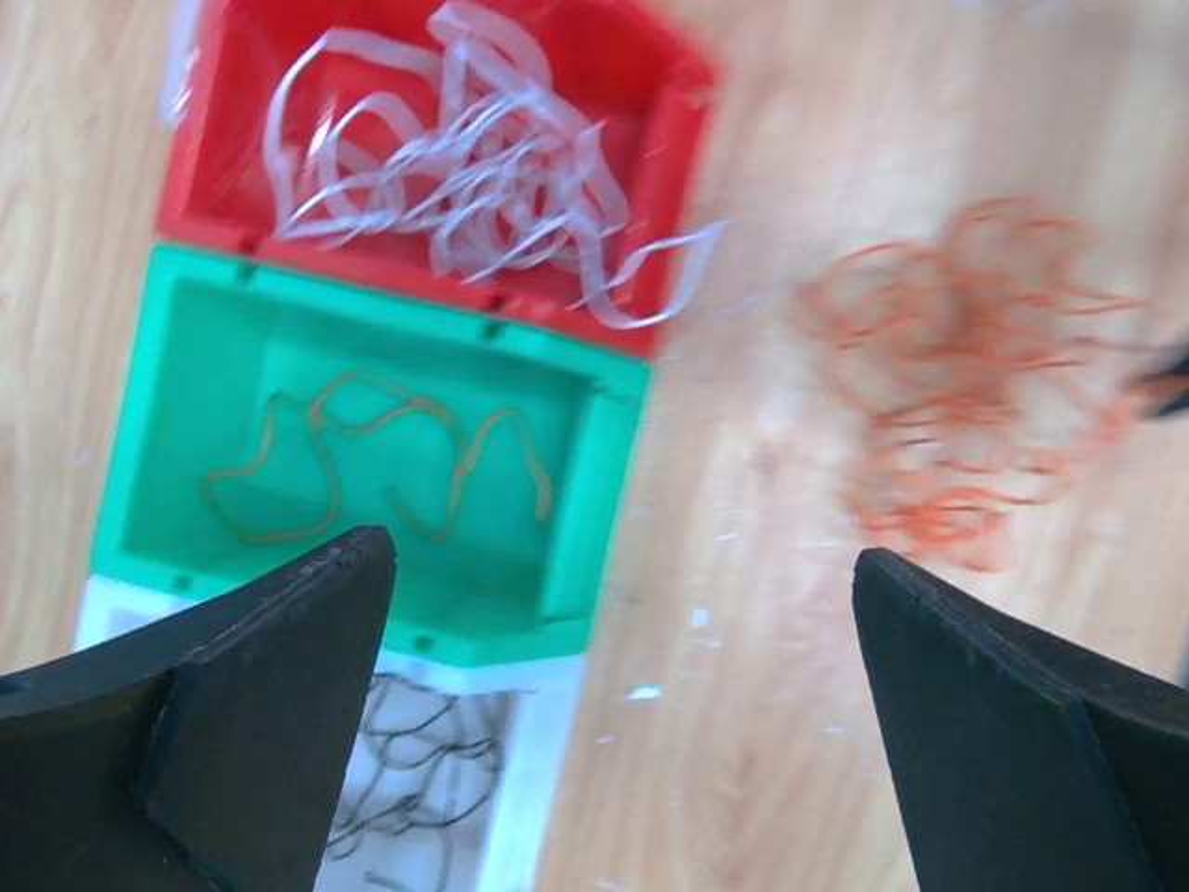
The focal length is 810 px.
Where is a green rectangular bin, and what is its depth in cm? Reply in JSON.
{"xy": [257, 333], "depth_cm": 33.9}
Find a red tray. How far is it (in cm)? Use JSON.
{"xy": [634, 75], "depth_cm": 30.7}
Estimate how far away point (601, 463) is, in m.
0.315
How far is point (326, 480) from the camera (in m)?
0.356
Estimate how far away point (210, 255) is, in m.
0.276
